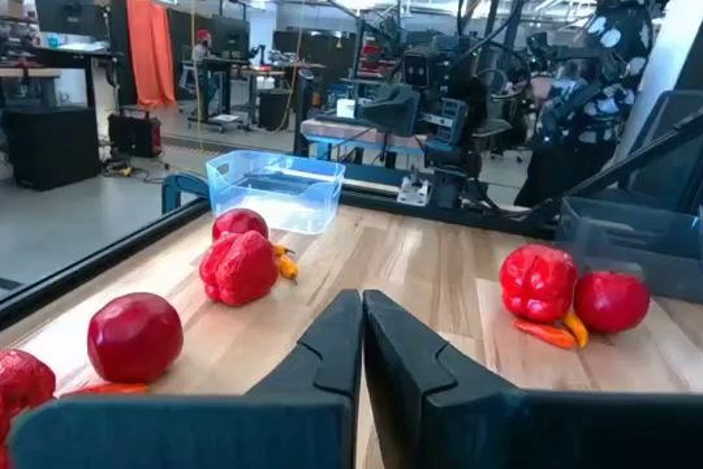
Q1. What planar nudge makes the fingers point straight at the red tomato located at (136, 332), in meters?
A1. left by 0.144 m / down by 0.108 m

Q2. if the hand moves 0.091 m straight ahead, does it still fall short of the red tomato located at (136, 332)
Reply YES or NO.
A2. YES

